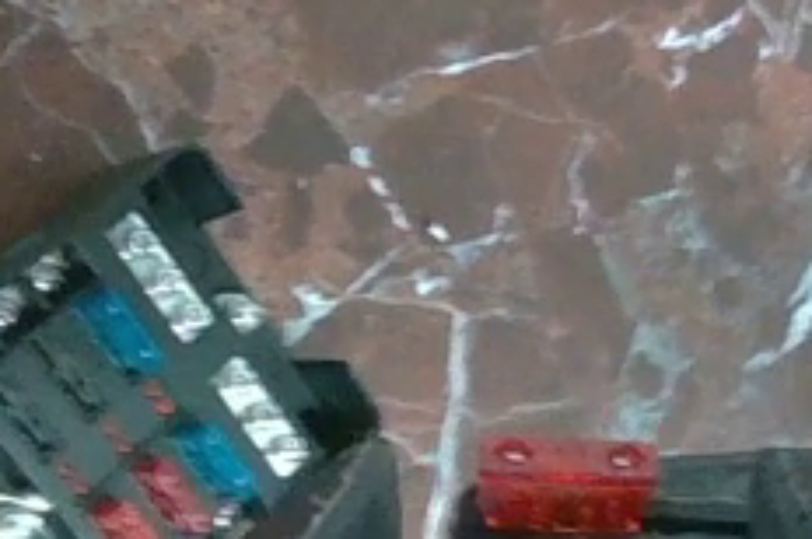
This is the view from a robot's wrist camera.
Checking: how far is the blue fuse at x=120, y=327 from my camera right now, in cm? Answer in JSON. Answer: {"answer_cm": 28.3}
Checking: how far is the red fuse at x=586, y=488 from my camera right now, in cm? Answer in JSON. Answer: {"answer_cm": 14.9}
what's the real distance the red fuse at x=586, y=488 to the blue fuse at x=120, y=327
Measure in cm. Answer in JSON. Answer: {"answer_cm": 16.5}
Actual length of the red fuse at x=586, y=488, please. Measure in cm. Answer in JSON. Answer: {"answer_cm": 1.9}
